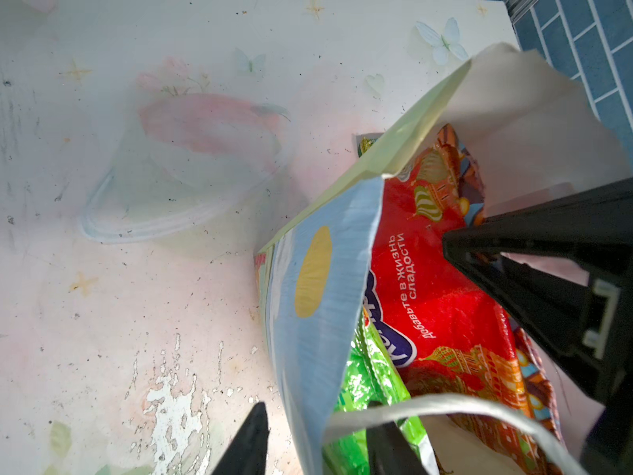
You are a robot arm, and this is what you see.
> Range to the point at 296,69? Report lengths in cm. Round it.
about 39 cm
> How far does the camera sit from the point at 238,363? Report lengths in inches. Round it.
about 12 in
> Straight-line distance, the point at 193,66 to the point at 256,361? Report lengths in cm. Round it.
about 35 cm
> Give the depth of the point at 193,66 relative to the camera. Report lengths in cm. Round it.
about 34 cm
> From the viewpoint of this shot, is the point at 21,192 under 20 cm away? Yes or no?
no
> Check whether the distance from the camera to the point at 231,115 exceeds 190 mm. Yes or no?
yes
